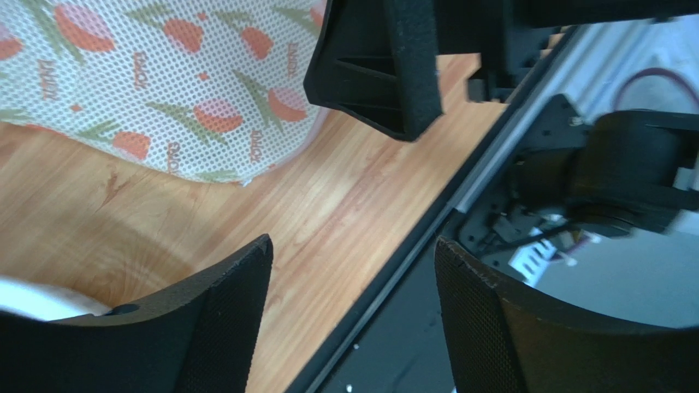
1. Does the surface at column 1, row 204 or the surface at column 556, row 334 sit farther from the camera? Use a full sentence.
Checking the surface at column 1, row 204 against the surface at column 556, row 334, the farther from the camera turns out to be the surface at column 1, row 204.
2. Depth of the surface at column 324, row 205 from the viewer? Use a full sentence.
In this image, the depth of the surface at column 324, row 205 is roughly 301 mm.
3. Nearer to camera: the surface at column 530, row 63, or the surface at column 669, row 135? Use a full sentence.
Between the surface at column 530, row 63 and the surface at column 669, row 135, the one more in the foreground is the surface at column 530, row 63.
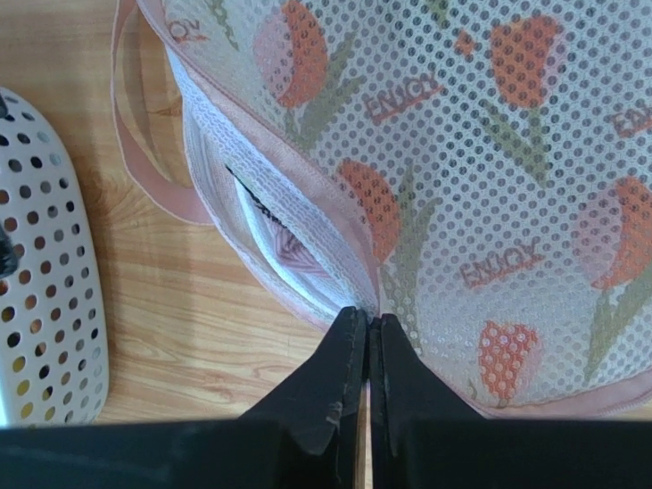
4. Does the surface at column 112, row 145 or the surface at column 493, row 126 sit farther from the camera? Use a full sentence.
Checking the surface at column 112, row 145 against the surface at column 493, row 126, the farther from the camera turns out to be the surface at column 112, row 145.
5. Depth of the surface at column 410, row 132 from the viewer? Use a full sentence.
In this image, the depth of the surface at column 410, row 132 is roughly 155 mm.
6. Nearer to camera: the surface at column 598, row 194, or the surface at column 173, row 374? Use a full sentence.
Between the surface at column 598, row 194 and the surface at column 173, row 374, the one more in the foreground is the surface at column 598, row 194.
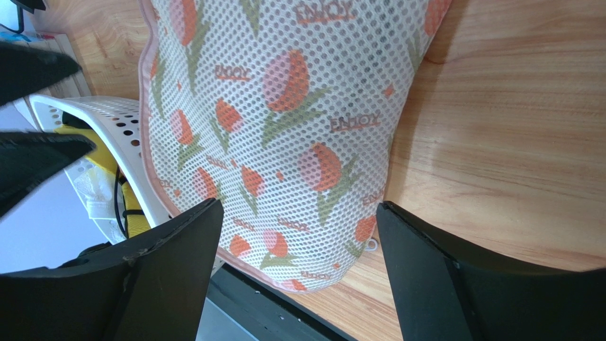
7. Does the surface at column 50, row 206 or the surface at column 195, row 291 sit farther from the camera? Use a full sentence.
Checking the surface at column 50, row 206 against the surface at column 195, row 291, the farther from the camera turns out to be the surface at column 50, row 206.
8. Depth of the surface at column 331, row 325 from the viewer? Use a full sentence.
In this image, the depth of the surface at column 331, row 325 is roughly 309 mm.
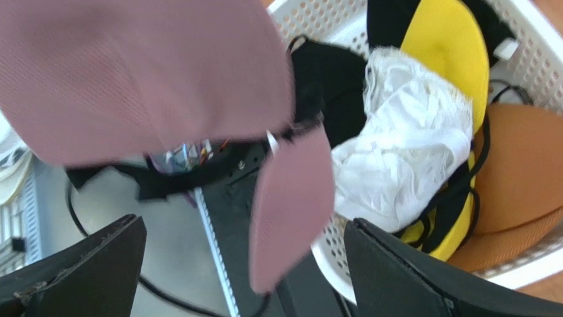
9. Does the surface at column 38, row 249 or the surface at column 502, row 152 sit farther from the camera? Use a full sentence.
Checking the surface at column 38, row 249 against the surface at column 502, row 152, the farther from the camera turns out to be the surface at column 38, row 249.
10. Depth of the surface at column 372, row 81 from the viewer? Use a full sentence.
In this image, the depth of the surface at column 372, row 81 is roughly 428 mm.
